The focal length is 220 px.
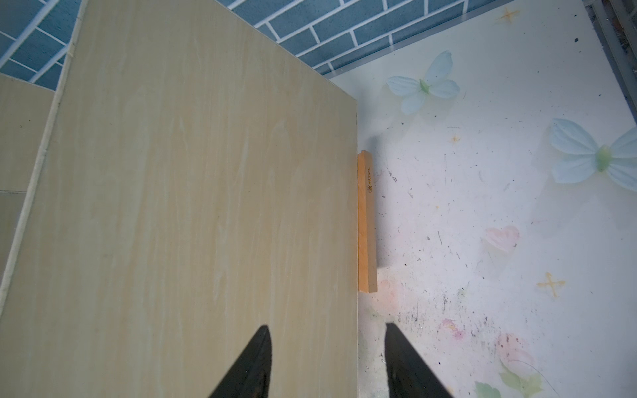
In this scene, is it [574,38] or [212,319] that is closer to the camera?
[212,319]

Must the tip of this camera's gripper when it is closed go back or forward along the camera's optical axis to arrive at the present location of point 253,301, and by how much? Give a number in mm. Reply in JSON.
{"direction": "forward", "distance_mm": 116}

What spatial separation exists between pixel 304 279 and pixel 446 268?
0.21 metres

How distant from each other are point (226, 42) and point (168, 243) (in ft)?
0.59

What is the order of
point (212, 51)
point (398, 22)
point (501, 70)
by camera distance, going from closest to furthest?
point (212, 51), point (501, 70), point (398, 22)

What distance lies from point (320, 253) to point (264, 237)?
0.258 ft

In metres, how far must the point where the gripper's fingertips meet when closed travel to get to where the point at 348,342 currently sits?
0.23

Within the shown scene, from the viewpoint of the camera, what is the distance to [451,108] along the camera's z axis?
0.36 m

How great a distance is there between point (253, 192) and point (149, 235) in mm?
88

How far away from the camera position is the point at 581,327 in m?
0.25

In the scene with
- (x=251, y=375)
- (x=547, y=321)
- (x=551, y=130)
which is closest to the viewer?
(x=251, y=375)

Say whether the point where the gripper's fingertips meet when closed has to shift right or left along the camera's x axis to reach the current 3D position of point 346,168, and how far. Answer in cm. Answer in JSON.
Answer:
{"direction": "right", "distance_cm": 3.5}

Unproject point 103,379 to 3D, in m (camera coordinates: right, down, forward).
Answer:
(-0.138, 0.101, 0.140)

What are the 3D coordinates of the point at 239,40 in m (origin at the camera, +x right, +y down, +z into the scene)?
(-0.083, -0.156, 0.226)

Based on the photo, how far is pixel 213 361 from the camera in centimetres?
18.4

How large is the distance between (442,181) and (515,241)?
115mm

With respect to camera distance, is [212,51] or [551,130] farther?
[551,130]

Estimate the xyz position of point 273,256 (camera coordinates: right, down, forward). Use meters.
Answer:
(-0.049, 0.048, 0.229)

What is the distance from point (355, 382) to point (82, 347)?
289 millimetres

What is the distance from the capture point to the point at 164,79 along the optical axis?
176mm

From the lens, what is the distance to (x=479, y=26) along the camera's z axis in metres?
0.36

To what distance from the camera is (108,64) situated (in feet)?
0.50

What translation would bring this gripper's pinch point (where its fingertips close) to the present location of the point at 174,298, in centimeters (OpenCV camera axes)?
(-11.3, 1.5, 7.5)

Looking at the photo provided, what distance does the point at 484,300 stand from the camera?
0.29m

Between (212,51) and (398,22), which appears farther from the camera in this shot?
(398,22)

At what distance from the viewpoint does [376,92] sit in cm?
41.9

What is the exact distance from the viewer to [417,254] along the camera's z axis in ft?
1.10
